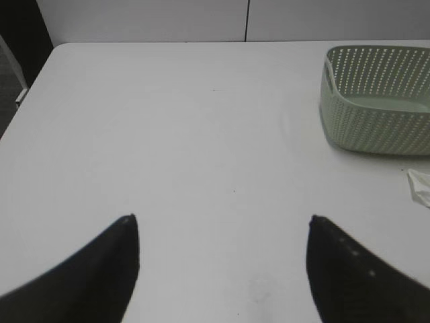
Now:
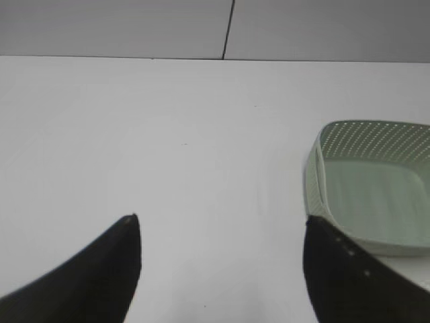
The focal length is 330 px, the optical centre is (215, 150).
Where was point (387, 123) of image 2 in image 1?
[385, 48]
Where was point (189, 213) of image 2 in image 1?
[216, 126]
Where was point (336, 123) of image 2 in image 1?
[341, 49]
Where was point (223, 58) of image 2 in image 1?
[245, 40]
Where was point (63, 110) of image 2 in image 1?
[116, 66]
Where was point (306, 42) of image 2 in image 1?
[314, 22]
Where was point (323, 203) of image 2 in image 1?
[331, 88]
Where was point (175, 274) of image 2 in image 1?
[204, 163]
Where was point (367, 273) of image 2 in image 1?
on the gripper
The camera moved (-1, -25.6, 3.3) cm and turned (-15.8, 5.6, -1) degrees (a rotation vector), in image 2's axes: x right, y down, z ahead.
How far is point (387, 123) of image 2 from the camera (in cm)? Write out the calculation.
Same point in image 1: (385, 48)
Lens distortion: small
Without the rotation = (385, 48) rotated by (15.8, -5.6, 1) degrees = (368, -53)
Disparity in y = -53 - 123 = -176 px
Pixels from centre = -53 - 150 = -203 px
Depth = (focal length * move down - pixels from centre * move ahead) / disparity = (330 * (-25.6) - (-203) * 3.3) / (-176) = (-8448 - (-669.9)) / (-176) = -7778.1 / (-176) = 44.2 cm
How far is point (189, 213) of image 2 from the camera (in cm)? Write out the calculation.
Same point in image 1: (216, 126)
Lens distortion: small
Without the rotation = (216, 126) rotated by (15.8, -5.6, 1) degrees = (184, 29)
Disparity in y = 29 - 213 = -184 px
Pixels from centre = 29 - 150 = -121 px
Depth = (focal length * move down - pixels from centre * move ahead) / disparity = (330 * (-25.6) - (-121) * 3.3) / (-184) = (-8448 - (-399.3)) / (-184) = -8048.7 / (-184) = 43.7 cm
